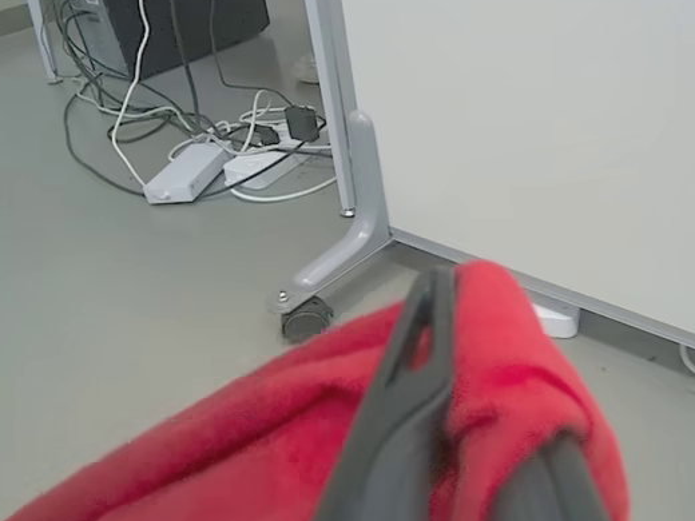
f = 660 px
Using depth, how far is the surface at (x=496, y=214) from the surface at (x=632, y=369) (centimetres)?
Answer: 23.9 cm
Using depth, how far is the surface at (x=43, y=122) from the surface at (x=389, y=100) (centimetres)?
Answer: 115.1 cm
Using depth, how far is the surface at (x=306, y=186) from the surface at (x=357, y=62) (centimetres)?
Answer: 44.6 cm
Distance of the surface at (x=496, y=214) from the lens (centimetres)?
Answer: 74.5 cm
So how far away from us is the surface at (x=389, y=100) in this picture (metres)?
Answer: 0.776 m
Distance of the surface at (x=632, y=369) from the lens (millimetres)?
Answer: 713 mm
